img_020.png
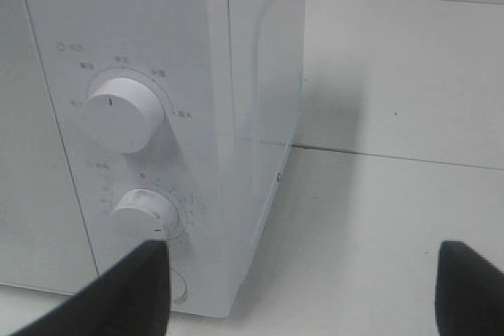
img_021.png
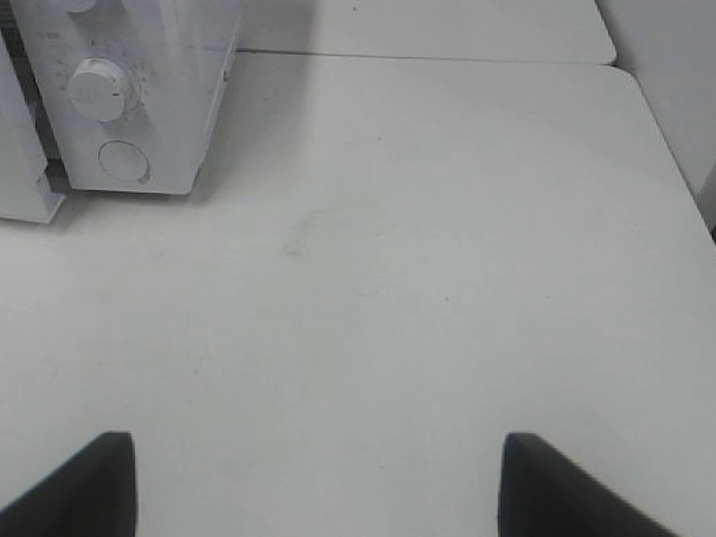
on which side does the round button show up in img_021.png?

left

